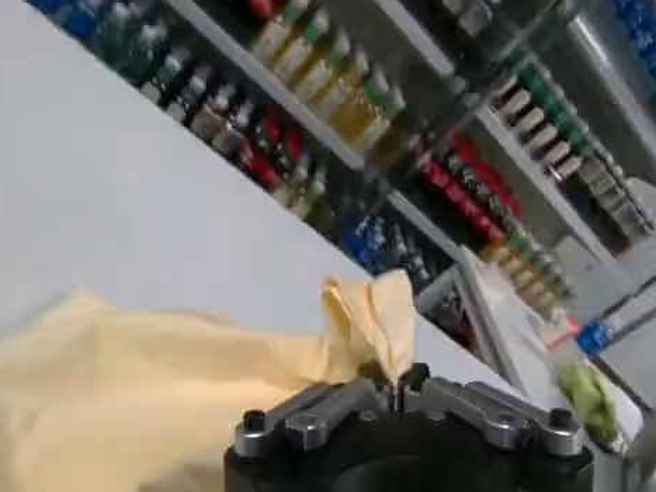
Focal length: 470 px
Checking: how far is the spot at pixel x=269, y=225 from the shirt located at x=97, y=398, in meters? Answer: 0.309 m
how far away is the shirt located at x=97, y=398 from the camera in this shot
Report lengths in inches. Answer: 10.3 in
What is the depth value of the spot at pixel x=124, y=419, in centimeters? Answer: 25.9 cm
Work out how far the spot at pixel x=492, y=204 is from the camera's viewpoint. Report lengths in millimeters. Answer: 1464 mm
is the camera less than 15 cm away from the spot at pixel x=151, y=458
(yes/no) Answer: No
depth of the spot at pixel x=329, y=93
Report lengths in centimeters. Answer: 127.1 cm
